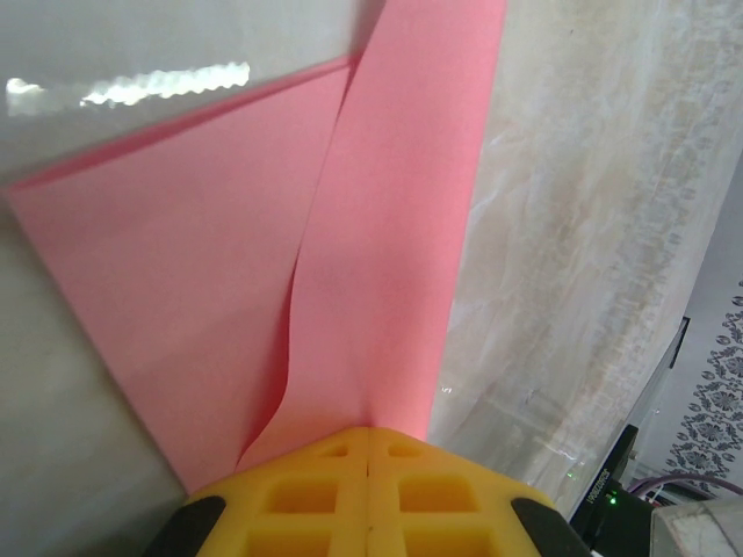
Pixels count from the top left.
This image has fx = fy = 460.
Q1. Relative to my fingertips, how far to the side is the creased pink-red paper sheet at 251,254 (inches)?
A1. 0.6 in left.

